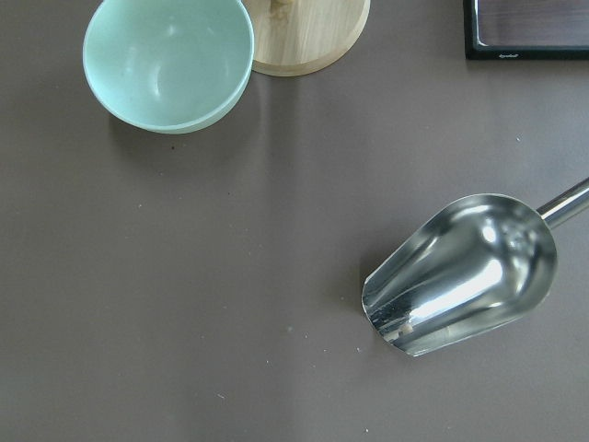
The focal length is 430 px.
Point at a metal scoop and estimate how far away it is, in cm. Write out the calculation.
Location: (461, 275)
Edges: (459, 199), (505, 324)
Span in the image = √((505 - 459)² + (324 - 199)²) = 133 px
Real span ≈ 10.4 cm
Distance = focal length · real span / span in the image = 430 · 10.4 / 133 = 33.6 cm
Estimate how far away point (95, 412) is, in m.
0.35
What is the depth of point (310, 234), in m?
0.36
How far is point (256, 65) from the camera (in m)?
0.38
